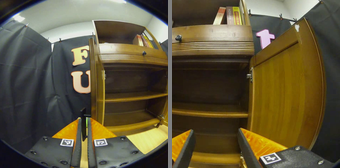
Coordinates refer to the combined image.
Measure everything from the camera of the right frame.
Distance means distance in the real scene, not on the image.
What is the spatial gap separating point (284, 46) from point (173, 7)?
904mm

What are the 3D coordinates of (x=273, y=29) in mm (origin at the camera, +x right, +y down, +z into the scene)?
(241, -642, 1092)

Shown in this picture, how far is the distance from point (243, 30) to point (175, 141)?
449mm

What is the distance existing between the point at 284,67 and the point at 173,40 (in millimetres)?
404

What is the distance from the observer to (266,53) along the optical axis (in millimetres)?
298

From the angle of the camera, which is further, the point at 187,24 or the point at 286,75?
the point at 187,24

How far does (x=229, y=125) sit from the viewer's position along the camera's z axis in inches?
31.15

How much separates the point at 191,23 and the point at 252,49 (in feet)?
2.467

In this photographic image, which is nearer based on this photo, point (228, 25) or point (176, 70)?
point (228, 25)

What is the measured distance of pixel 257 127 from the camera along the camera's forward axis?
1.142ft

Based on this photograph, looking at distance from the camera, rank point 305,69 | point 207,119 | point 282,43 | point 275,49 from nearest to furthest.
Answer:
point 305,69 < point 282,43 < point 275,49 < point 207,119

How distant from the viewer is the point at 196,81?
70.8 centimetres

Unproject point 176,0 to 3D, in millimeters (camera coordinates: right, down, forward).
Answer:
(-483, -689, 443)

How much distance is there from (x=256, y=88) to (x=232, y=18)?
51.1 cm

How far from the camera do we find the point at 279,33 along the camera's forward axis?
1.095 m

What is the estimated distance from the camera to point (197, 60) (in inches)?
14.23

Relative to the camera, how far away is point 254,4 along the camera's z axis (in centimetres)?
168.7

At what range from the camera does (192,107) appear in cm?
48.9

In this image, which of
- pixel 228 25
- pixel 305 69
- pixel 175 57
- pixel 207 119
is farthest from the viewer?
pixel 207 119

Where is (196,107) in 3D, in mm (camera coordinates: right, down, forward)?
(-297, 143, 510)

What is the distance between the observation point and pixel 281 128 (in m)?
0.228

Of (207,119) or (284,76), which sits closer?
(284,76)

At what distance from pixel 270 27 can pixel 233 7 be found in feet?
1.923
